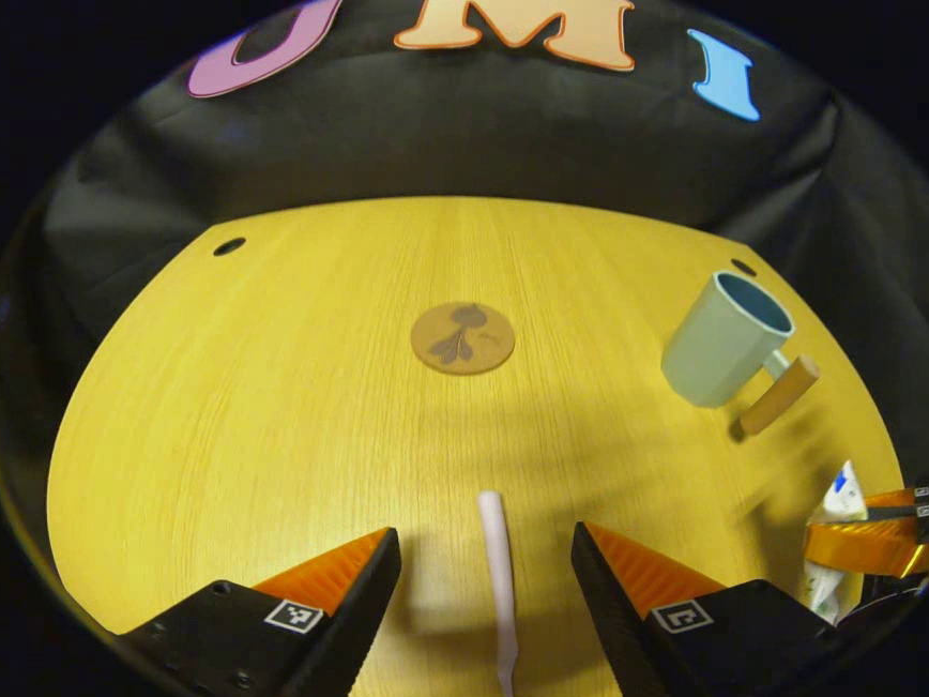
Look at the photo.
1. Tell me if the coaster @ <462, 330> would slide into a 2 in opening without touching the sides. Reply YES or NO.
NO.
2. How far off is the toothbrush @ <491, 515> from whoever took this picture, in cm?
16.5 cm.
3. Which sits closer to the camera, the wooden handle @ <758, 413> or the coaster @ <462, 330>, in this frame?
The wooden handle.
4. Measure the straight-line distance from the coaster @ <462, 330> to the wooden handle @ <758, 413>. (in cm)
23.2 cm.
